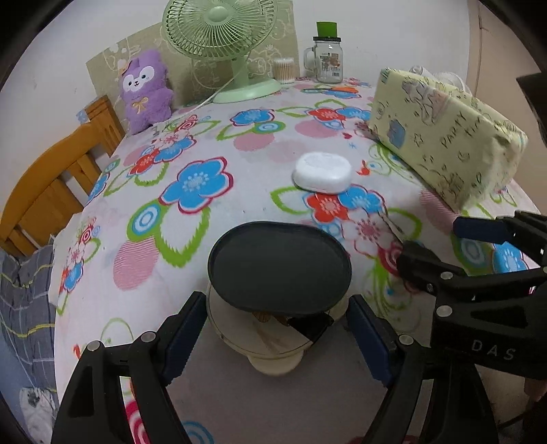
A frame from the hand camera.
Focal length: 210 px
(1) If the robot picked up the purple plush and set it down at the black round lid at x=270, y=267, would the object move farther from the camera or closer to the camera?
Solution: closer
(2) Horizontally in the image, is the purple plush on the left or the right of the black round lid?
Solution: left
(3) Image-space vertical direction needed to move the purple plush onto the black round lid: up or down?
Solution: down
